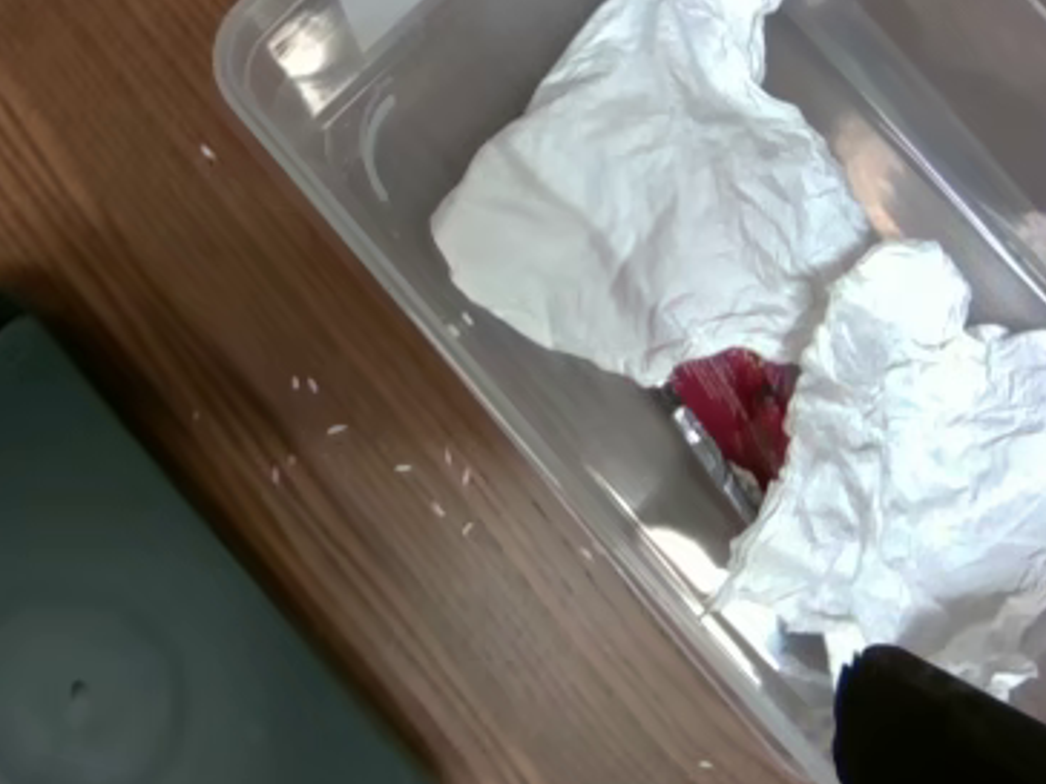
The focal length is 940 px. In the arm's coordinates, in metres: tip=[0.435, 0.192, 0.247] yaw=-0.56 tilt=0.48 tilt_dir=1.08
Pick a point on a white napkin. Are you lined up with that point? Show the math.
White napkin: at (653, 231)
Going straight down, the gripper lands at: (420, 463)
Gap right in the picture ≈ 0.076 m
Gap up in the picture ≈ 0.081 m
Picture right, in the arm's axes = (cos(yaw), sin(yaw)) = (cos(-0.56), sin(-0.56)) = (0.847, -0.531)
Picture up, in the arm's axes = (-sin(yaw), cos(yaw)) = (0.531, 0.847)
Move = gap right × picture right + gap up × picture up = 0.076 × (0.847, -0.531) + 0.081 × (0.531, 0.847) = (0.107, 0.028) m
Target = tip + move = (0.435, 0.192) + (0.107, 0.028) = (0.542, 0.220) m
Length of the move = √(0.107² + 0.028²) = 0.111 m
Lined up (within 0.02 m)? 0.111 ≥ 0.02, so no
